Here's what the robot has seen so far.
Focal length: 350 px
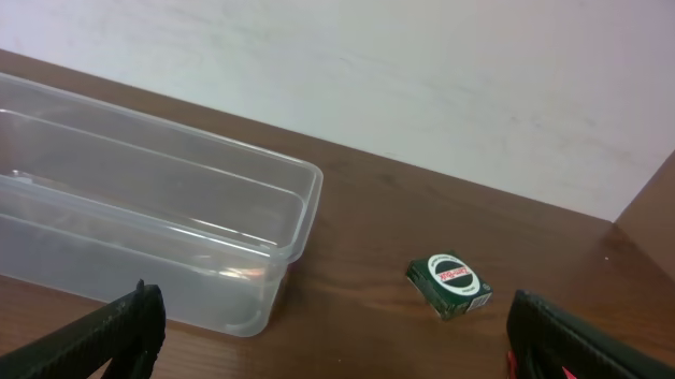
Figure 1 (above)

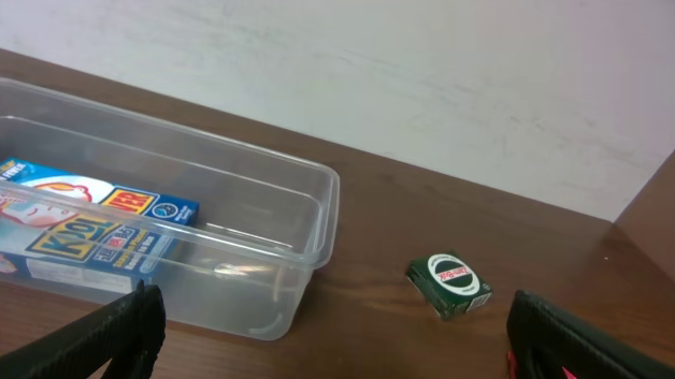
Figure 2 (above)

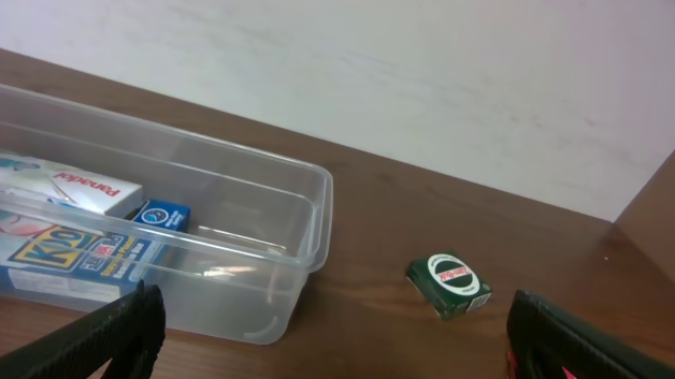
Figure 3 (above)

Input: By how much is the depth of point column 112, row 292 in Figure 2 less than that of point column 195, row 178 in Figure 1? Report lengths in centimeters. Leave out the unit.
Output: 7.2
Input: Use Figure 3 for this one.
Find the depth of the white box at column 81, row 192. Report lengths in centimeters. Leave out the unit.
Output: 25.5
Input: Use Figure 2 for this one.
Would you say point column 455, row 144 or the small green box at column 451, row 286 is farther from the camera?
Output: point column 455, row 144
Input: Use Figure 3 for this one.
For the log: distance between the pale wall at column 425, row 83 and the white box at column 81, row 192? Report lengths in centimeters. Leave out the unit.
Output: 47.7
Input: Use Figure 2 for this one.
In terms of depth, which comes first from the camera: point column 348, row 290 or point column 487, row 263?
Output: point column 348, row 290
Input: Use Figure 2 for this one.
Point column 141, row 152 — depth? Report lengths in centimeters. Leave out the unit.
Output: 31.7
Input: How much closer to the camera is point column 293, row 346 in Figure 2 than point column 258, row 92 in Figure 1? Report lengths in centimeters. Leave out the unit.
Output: 31.2
